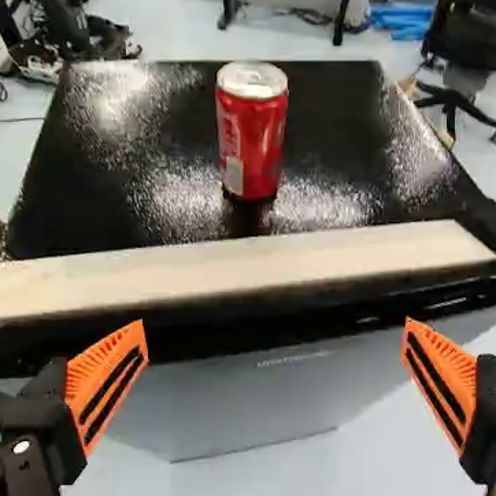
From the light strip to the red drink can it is 4.5 inches.
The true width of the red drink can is 2.2 inches.
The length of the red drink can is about 4.6 inches.
